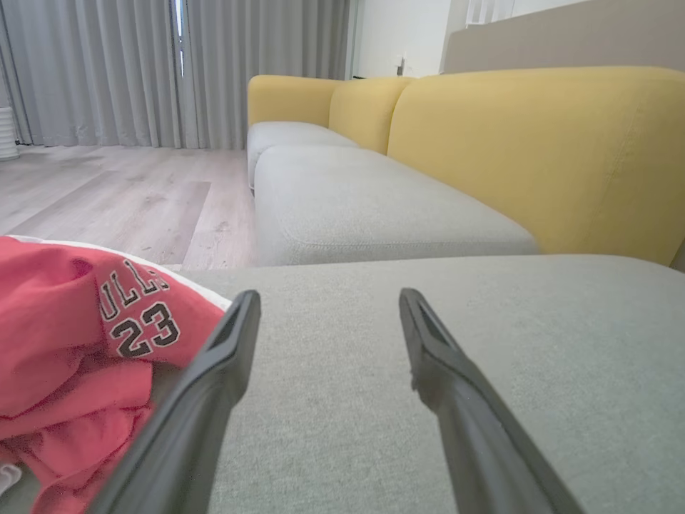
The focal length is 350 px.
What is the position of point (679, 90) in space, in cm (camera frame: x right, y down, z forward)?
(60.5, -30.0, 62.8)

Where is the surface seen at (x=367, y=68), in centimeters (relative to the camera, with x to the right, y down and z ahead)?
(19.6, -146.7, 276.8)

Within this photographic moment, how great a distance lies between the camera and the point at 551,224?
2.522ft

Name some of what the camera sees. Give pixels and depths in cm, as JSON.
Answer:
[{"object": "plump yellow backrest", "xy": [557, 150], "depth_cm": 76.1}]

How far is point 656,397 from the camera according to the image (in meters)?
0.263

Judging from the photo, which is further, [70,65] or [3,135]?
[70,65]

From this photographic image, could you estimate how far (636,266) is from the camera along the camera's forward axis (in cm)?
56.6

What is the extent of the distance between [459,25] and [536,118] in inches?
46.20

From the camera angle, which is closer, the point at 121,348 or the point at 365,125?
the point at 121,348

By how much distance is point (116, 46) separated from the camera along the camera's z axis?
112.57 inches

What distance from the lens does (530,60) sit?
124.4 centimetres

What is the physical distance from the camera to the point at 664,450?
222 mm

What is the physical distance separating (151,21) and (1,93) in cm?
135.7

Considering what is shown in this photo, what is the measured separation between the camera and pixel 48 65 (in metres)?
2.760

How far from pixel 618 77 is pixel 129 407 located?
0.916 metres

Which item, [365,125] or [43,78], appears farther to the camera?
[43,78]

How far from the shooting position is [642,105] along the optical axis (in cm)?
63.2

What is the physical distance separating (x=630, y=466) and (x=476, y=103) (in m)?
1.029
